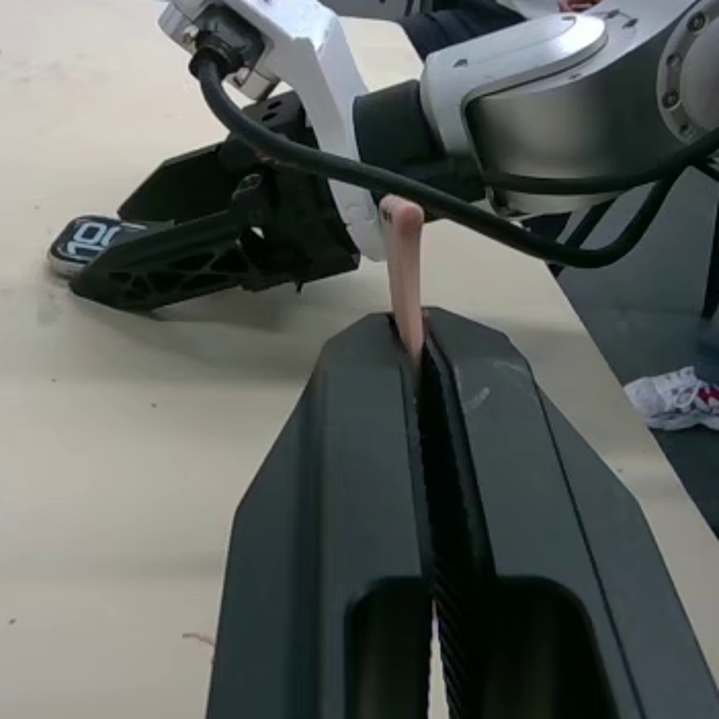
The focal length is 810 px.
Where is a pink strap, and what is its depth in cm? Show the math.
Location: (402, 216)
Opposite edges: (400, 200), (419, 361)
Span in pixels = √((419 - 400)² + (361 - 200)²) = 162 px
Physical span ≈ 1.8 cm
Depth = focal length · physical span / span in pixels = 810 · 1.8 / 162 = 9.0 cm
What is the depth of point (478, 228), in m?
0.214
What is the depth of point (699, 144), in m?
0.245
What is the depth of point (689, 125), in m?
0.247
